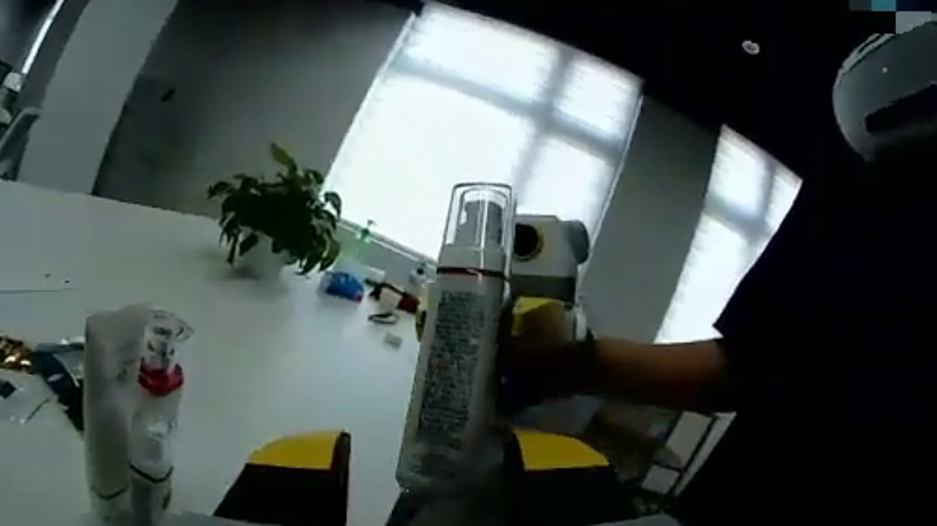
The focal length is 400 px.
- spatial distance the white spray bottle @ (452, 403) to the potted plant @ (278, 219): 96 centimeters
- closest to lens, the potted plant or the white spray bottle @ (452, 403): the white spray bottle
